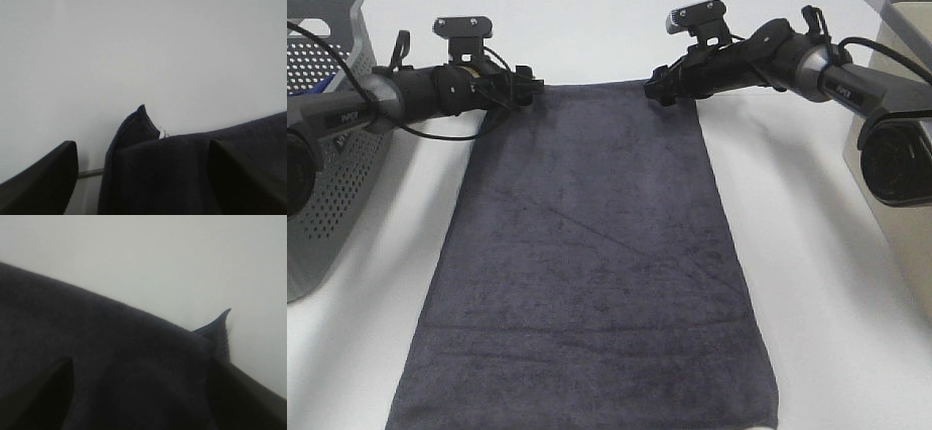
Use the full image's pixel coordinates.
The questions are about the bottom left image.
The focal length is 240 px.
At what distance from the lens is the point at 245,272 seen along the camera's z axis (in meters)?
0.191

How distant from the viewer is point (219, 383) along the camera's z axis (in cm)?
10.5

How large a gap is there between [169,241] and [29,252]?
0.118 metres

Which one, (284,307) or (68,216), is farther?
(68,216)

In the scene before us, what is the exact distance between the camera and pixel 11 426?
0.210ft

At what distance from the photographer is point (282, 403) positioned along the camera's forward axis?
78mm

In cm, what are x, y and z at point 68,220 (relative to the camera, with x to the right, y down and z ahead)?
(-6.9, -9.5, 22.2)

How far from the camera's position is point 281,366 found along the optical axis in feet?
0.501

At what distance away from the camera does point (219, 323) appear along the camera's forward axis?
0.165 meters

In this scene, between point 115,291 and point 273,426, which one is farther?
point 115,291

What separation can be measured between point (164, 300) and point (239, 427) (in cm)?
10.3

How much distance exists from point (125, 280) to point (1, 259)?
10.3cm

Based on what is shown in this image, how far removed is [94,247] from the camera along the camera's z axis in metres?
0.204

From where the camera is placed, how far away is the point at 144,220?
22.2 cm

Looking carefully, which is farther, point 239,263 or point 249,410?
point 239,263

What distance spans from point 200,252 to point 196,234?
0.84 inches

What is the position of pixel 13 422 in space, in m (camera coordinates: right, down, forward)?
(-0.034, 0.026, 0.065)

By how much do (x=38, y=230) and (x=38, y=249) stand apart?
0.081ft

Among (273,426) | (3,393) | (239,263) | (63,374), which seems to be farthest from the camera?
(239,263)

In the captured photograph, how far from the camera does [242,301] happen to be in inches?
6.96

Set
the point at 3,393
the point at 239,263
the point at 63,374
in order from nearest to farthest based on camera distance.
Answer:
the point at 63,374 < the point at 3,393 < the point at 239,263

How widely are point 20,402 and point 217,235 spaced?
0.651 ft

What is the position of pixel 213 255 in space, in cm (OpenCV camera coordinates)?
(5.8, -5.6, 20.0)
